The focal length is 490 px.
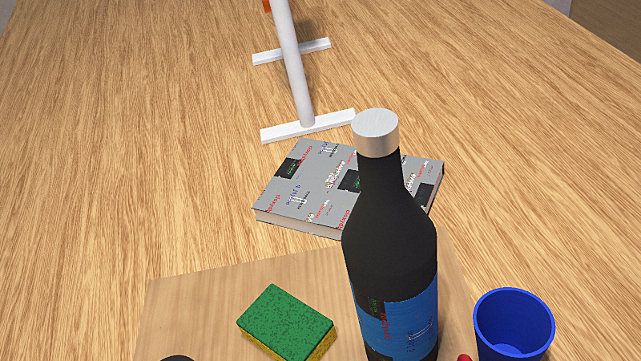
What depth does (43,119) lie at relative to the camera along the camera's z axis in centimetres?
98.5

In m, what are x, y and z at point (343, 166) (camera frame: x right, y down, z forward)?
(0.032, -0.020, 0.698)

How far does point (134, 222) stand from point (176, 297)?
16.7cm

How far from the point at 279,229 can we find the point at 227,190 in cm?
12.4

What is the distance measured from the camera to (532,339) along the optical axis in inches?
18.24

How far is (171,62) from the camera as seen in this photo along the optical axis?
3.493ft

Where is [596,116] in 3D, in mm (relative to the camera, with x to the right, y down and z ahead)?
(406, -94, 719)

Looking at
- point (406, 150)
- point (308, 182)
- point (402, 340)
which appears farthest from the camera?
point (406, 150)

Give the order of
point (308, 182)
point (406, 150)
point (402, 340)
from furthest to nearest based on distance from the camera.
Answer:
point (406, 150), point (308, 182), point (402, 340)

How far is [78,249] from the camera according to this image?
0.707 meters

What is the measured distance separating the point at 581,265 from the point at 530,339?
0.455ft

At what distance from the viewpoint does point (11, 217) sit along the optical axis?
0.784 m

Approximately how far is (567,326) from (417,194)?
22.7 centimetres

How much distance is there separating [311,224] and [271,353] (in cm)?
17.6

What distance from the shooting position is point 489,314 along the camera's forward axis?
0.466 metres

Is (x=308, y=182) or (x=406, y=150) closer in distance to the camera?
(x=308, y=182)

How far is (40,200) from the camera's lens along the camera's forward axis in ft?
2.631

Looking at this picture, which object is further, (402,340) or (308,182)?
(308,182)

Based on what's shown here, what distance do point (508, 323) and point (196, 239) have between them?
1.354 feet

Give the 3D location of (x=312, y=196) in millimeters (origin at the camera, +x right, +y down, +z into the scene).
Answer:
(-11, 22, 665)

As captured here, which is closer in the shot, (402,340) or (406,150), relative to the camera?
(402,340)

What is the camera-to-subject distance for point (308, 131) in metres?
0.800

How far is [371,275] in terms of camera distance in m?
0.370
